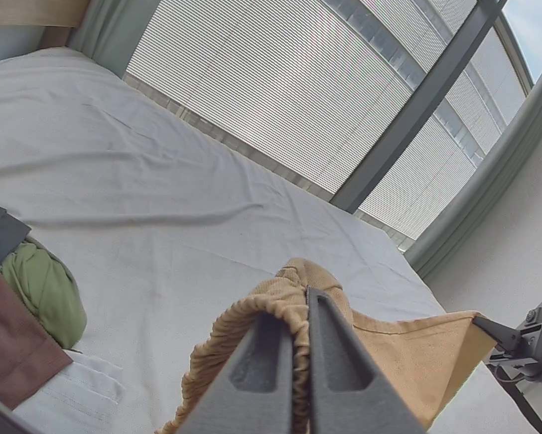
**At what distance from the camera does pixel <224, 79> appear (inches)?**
The z-distance from the camera to pixel <224, 79> is 41.0 in.

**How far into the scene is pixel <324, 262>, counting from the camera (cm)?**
The estimated depth of pixel <324, 262> from the camera is 81.0 cm.

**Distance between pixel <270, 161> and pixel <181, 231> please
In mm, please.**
Pixel <270, 161> and pixel <181, 231> are 878 mm apart.

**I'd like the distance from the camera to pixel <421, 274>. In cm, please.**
The camera sees pixel <421, 274> at a depth of 184.0 cm.

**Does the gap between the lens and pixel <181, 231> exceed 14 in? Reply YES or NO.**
YES

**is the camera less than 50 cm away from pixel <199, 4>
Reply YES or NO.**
NO

